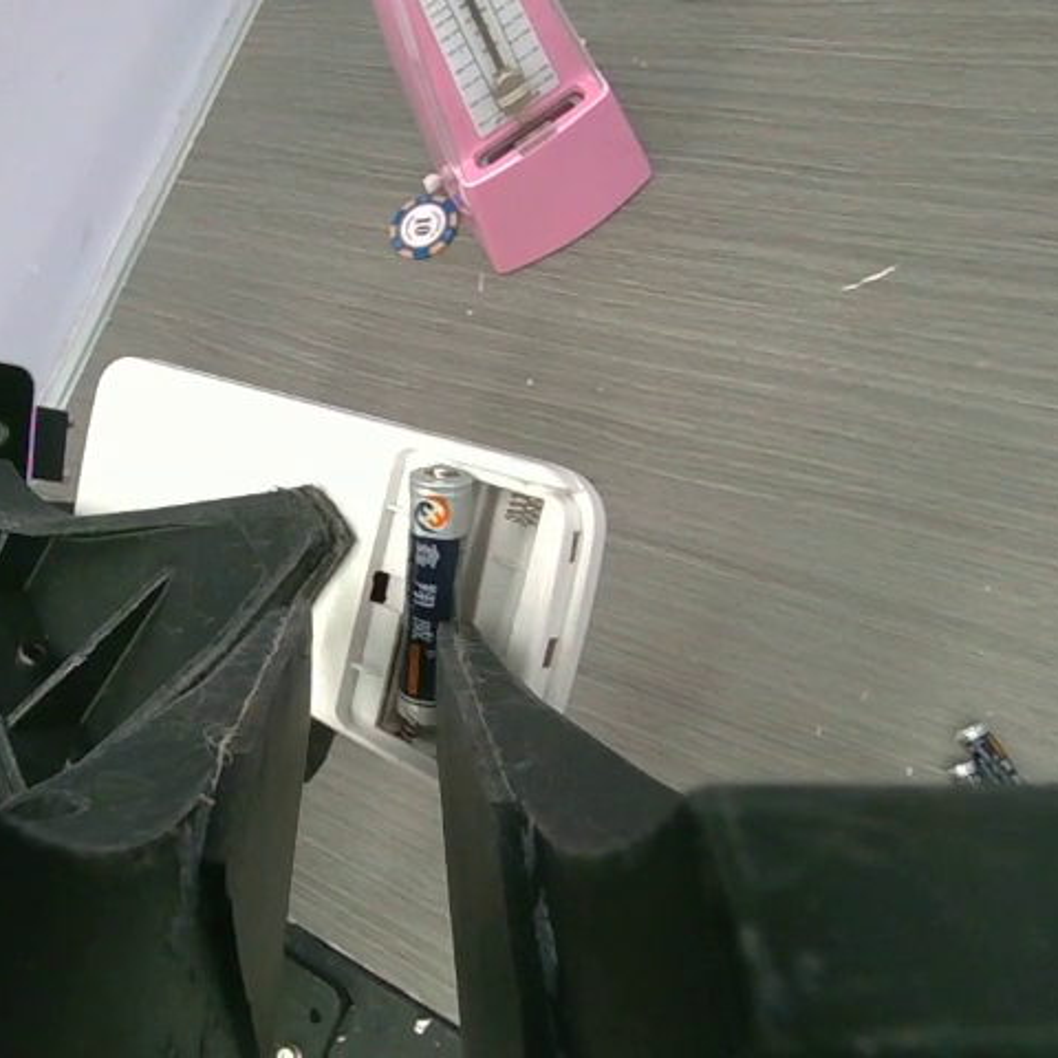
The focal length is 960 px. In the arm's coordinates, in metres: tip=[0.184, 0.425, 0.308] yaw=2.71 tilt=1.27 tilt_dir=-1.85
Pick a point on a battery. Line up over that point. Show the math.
Battery: at (439, 483)
Going straight down, the gripper lands at: (387, 648)
Error right in the picture ≈ 0.015 m
Error up in the picture ≈ 0.021 m
Picture right, in the arm's axes = (cos(yaw), sin(yaw)) = (cos(2.71), sin(2.71)) = (-0.908, 0.418)
Picture up, in the arm's axes = (-sin(yaw), cos(yaw)) = (-0.418, -0.908)
Move = error right × picture right + error up × picture up = 0.015 × (-0.908, 0.418) + 0.021 × (-0.418, -0.908) = (-0.022, -0.013) m
New position = tip + move = (0.184, 0.425) + (-0.022, -0.013) = (0.162, 0.412) m
Distance to move = √((-0.022)² + (-0.013)²) = 0.026 m
Lined up before moving (within 0.02 m)? 0.026 ≥ 0.02, so no
